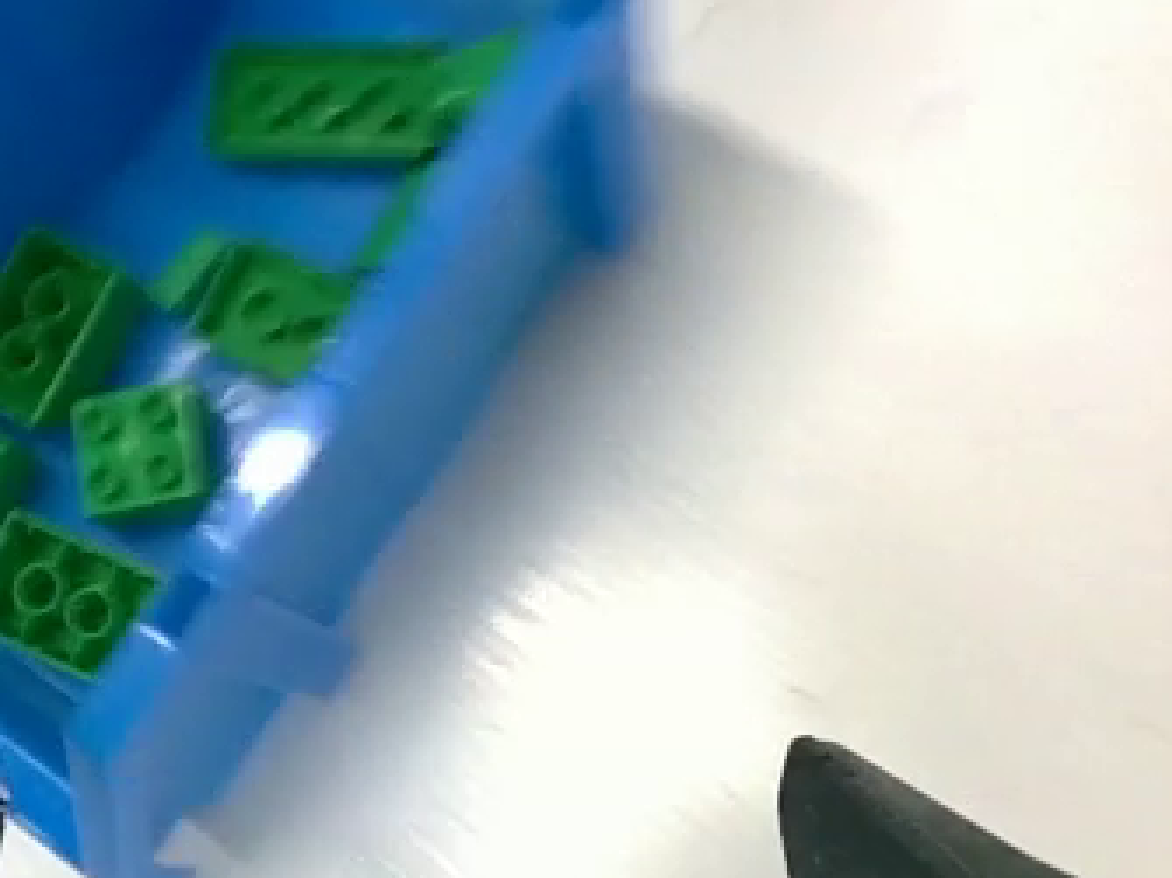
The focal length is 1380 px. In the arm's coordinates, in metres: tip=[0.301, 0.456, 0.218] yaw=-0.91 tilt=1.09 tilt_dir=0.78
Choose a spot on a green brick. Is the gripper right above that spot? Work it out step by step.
Green brick: at (50, 592)
Where the gripper would land: (591, 839)
Offset right in the picture ≈ -0.138 m
Offset up in the picture ≈ 0.063 m
Picture right, in the arm's axes = (cos(yaw), sin(yaw)) = (cos(-0.91), sin(-0.91)) = (0.614, -0.790)
Picture up, in the arm's axes = (-sin(yaw), cos(yaw)) = (0.790, 0.614)
Move = offset right × picture right + offset up × picture up = -0.138 × (0.614, -0.790) + 0.063 × (0.790, 0.614) = (-0.035, 0.148) m
New position = tip + move = (0.301, 0.456) + (-0.035, 0.148) = (0.266, 0.604) m
Length of the move = √((-0.035)² + 0.148²) = 0.152 m
Lined up (within 0.02 m)? 0.152 ≥ 0.02, so no
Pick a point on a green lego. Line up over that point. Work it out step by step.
Green lego: at (50, 327)
Where the gripper would land: (591, 839)
Offset right in the picture ≈ -0.136 m
Offset up in the picture ≈ 0.133 m
Picture right, in the arm's axes = (cos(yaw), sin(yaw)) = (cos(-0.91), sin(-0.91)) = (0.614, -0.790)
Picture up, in the arm's axes = (-sin(yaw), cos(yaw)) = (0.790, 0.614)
Move = offset right × picture right + offset up × picture up = -0.136 × (0.614, -0.790) + 0.133 × (0.790, 0.614) = (0.022, 0.189) m
New position = tip + move = (0.301, 0.456) + (0.022, 0.189) = (0.323, 0.645) m
Length of the move = √(0.022² + 0.189²) = 0.190 m
Lined up before the move (within 0.02 m)? 0.190 ≥ 0.02, so no
